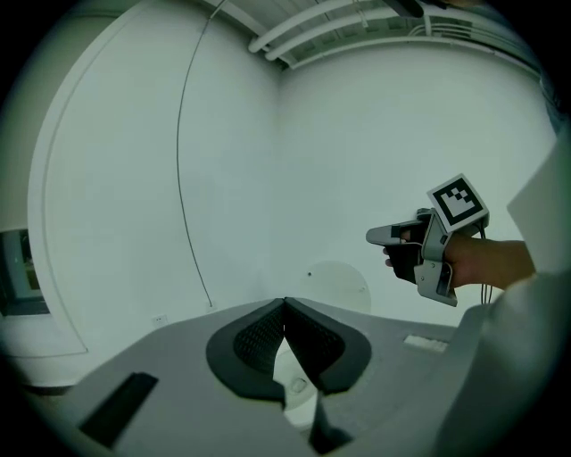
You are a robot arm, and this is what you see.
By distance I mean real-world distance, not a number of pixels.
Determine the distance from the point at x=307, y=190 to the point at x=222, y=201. approx. 623 millimeters
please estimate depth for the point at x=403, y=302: approx. 617 millimeters
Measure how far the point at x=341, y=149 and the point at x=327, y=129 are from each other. approx. 219 millimeters
